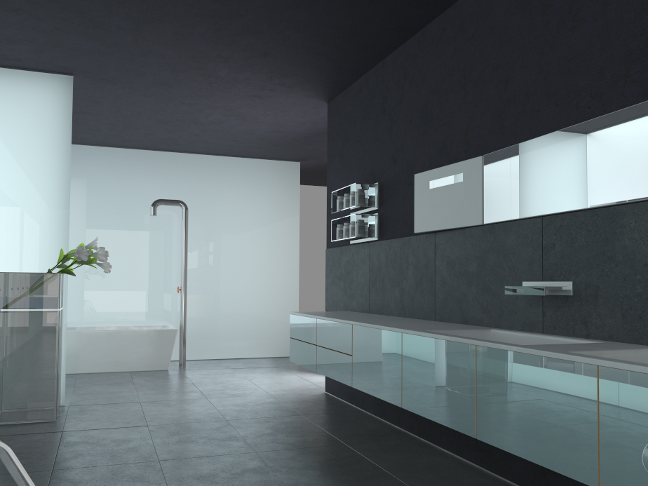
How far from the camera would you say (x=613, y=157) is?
3.55 meters

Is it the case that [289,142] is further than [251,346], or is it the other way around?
[251,346]

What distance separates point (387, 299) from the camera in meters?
6.32

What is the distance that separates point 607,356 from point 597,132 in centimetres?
138

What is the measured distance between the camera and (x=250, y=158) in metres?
11.8

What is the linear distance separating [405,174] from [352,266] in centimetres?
155

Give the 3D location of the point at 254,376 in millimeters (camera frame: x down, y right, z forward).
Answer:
(2019, -1057, 9383)

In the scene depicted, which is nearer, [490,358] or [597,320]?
[490,358]

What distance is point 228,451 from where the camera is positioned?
5.15 m

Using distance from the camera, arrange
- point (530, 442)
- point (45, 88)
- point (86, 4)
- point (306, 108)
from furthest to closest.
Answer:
point (306, 108)
point (45, 88)
point (86, 4)
point (530, 442)

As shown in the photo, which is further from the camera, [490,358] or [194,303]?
[194,303]

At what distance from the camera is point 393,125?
250 inches

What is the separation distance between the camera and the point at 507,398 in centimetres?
325

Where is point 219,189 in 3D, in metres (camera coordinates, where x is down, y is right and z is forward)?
(-1.00, -1.95, 11.59)

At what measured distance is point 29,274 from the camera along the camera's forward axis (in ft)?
20.4

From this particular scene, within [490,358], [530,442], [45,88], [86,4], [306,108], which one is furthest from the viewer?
[306,108]

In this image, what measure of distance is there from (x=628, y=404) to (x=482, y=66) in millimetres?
3143

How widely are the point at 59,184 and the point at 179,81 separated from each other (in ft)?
6.00

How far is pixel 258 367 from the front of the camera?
34.1 feet

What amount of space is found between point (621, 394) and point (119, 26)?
17.3ft

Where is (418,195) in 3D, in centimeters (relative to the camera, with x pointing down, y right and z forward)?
(-42, 84, 555)

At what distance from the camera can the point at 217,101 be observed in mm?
8224

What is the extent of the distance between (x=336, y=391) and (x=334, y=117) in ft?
11.4
